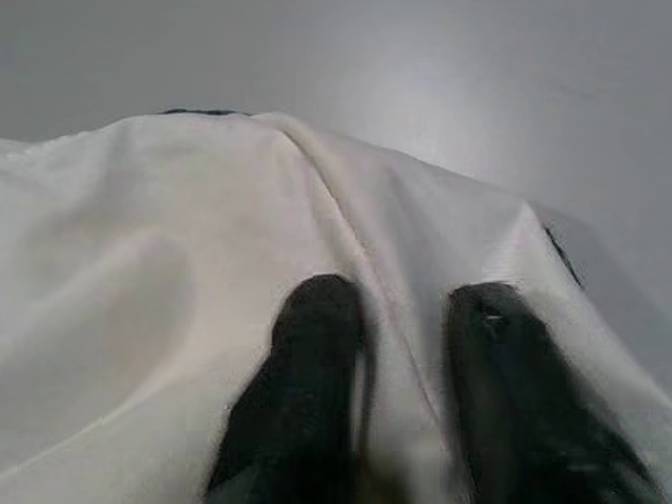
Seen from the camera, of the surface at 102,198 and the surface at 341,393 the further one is the surface at 102,198.
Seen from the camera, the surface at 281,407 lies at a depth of 0.065 m.
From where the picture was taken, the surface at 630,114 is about 0.149 m away.
